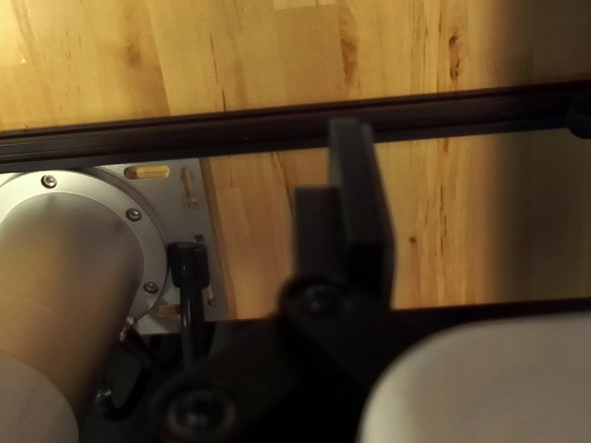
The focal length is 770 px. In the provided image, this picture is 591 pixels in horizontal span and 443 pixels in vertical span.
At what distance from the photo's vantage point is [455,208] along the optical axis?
48.1 cm

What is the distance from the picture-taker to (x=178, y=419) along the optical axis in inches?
3.67

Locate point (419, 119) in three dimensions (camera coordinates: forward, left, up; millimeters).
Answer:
(443, -71, 59)

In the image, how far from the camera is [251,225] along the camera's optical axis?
49.5 centimetres

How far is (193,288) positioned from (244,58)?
0.157 meters

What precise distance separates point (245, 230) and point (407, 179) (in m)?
0.108

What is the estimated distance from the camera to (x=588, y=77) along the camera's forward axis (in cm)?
43.3

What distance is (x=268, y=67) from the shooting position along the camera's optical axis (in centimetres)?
43.9

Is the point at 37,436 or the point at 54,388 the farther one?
the point at 54,388

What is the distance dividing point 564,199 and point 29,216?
32.0 cm

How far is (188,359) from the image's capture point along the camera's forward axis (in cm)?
53.1

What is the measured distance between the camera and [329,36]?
42.8 centimetres

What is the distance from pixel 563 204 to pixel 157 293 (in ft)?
0.869

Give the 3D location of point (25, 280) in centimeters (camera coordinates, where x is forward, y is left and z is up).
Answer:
(38.7, 13.7, -3.0)

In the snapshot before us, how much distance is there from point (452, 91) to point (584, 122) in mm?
73

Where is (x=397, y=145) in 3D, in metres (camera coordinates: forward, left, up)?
(0.459, -0.060, 0.046)

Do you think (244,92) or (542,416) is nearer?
(542,416)

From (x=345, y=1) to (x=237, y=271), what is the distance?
19.4 cm

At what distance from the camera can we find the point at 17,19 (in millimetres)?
431

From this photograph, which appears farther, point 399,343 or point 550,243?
point 550,243

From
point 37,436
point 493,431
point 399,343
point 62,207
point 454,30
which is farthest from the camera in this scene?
point 62,207

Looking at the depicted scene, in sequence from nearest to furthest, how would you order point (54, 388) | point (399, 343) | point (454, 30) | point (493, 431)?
point (493, 431) < point (399, 343) < point (54, 388) < point (454, 30)

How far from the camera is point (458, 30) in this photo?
1.385ft
